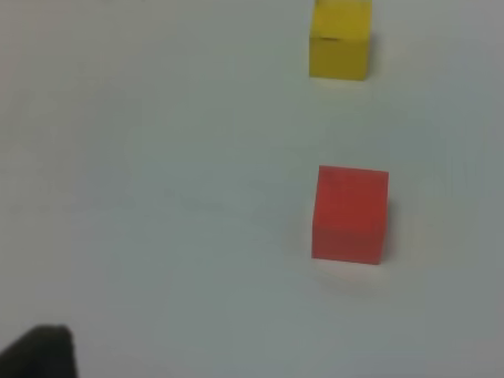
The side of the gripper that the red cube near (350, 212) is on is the right.
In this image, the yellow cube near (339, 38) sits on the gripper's right.
